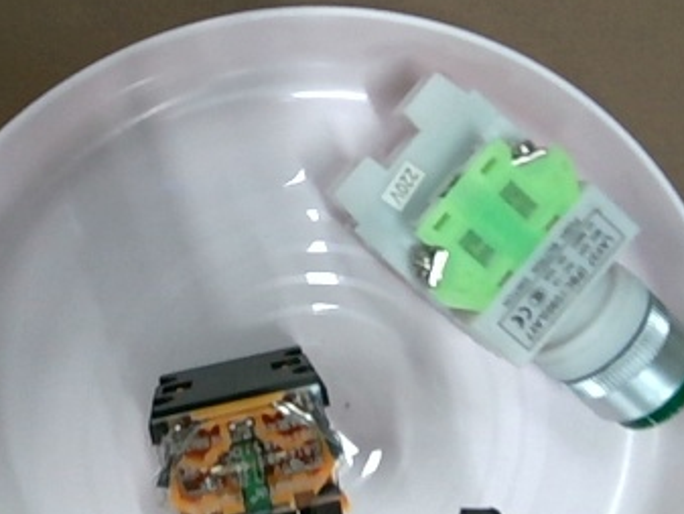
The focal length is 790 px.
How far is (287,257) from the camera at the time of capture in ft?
0.549

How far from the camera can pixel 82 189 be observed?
0.155 meters

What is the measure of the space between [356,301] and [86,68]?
7.4 cm

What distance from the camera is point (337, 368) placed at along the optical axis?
174 mm

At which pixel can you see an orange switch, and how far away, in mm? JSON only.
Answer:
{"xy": [244, 506], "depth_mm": 147}

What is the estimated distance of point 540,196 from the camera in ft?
0.493

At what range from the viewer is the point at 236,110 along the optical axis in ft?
0.518

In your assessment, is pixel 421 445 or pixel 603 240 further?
pixel 421 445

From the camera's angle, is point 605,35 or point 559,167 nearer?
point 559,167

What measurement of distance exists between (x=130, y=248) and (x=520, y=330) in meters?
0.079

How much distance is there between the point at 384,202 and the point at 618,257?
4.6cm

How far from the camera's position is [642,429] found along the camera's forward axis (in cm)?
18.3

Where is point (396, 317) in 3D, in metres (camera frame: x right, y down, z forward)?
(0.012, 0.013, 0.174)

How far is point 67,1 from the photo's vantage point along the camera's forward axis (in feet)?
0.507

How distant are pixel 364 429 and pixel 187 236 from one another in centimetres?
5.8

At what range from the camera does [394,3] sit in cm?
16.8

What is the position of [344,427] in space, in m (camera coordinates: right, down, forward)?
(0.000, 0.038, 0.176)
